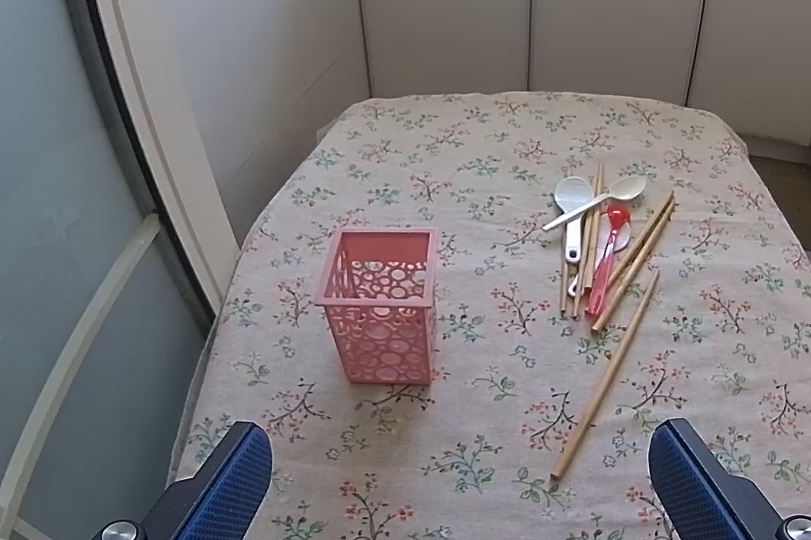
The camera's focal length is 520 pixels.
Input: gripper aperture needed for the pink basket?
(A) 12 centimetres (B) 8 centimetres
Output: B
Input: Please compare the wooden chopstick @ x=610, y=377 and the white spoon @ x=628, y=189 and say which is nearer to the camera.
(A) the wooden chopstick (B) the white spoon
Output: A
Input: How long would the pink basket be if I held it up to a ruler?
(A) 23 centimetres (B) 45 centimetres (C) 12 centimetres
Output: C
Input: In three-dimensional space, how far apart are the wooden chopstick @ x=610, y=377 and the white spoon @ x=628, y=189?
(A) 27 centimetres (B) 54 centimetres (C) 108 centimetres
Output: A
